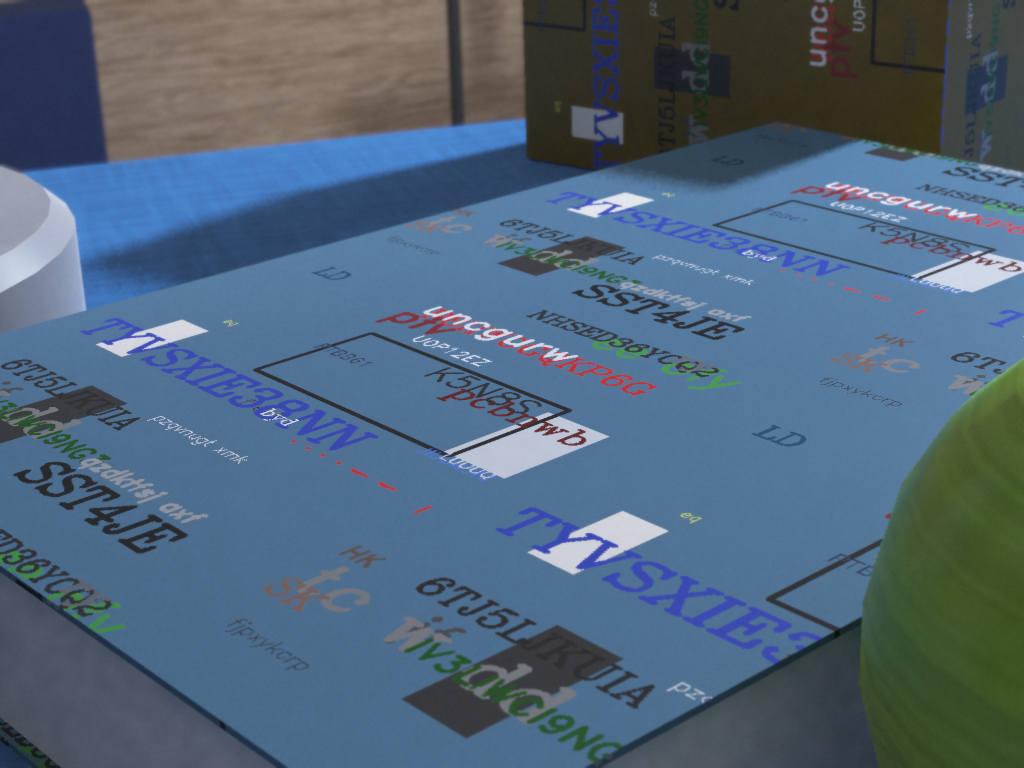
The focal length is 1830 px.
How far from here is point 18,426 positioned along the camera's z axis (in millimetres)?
261

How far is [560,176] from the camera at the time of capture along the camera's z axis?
1.589 feet

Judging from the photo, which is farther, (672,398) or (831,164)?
(831,164)

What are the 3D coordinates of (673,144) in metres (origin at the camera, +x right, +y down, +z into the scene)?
(0.041, -0.061, 0.468)

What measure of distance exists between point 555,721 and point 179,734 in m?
0.044

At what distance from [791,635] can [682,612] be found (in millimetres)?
13

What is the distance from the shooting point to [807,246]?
0.328 m

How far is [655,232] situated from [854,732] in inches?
5.73

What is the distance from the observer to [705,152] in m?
0.391

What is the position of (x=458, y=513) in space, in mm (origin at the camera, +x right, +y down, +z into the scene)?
(-7, 16, 230)

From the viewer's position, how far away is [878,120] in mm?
430

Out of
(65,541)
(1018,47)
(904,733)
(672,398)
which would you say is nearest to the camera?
(904,733)

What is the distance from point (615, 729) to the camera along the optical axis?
18.3cm

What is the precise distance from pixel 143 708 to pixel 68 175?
320 mm

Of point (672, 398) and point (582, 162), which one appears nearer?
point (672, 398)

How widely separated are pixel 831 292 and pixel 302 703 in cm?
14.5

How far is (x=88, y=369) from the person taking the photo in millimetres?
282

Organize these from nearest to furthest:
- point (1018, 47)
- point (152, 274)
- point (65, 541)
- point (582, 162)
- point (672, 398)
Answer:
point (65, 541) → point (672, 398) → point (152, 274) → point (1018, 47) → point (582, 162)

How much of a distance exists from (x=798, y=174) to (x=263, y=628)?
0.662 feet

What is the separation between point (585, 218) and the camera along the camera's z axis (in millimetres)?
348

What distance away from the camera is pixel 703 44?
45.3 cm

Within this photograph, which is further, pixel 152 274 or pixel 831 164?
pixel 152 274

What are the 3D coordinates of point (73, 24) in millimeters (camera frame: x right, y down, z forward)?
(-615, -504, 2566)
